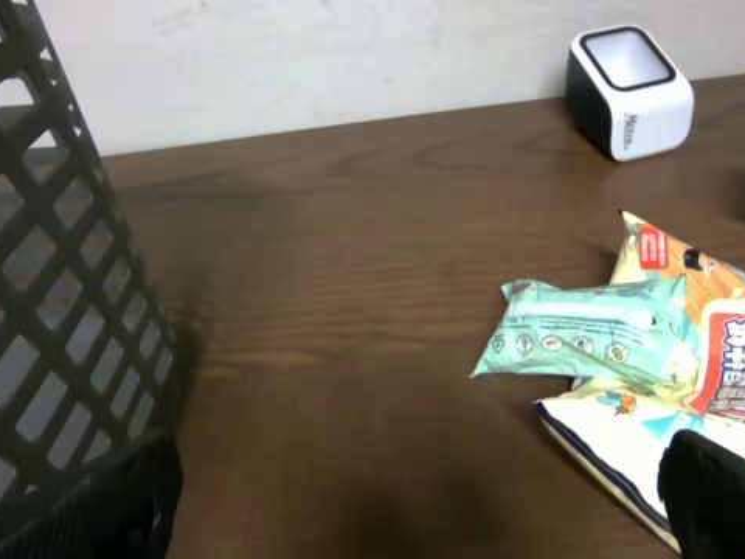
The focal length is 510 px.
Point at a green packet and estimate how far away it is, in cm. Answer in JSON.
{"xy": [604, 331], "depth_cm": 28.3}
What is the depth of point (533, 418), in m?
0.304
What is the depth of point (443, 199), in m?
0.471
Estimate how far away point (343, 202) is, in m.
0.483
